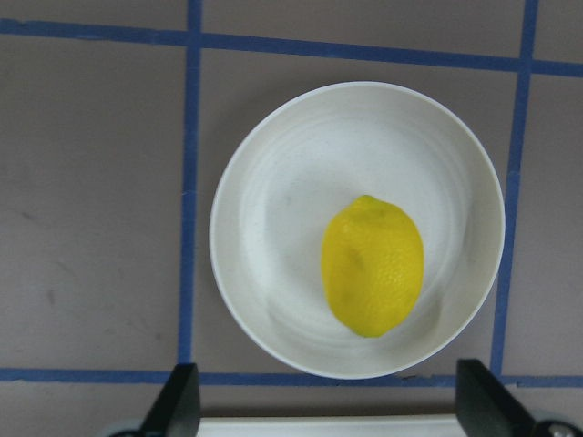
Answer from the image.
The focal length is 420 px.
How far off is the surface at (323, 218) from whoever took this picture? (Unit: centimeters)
29.5
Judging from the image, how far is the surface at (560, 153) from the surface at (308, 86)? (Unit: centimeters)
19.2
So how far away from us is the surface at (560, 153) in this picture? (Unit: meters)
0.311
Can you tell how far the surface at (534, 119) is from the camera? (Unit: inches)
12.0
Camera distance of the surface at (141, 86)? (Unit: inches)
10.9
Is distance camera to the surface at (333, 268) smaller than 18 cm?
no
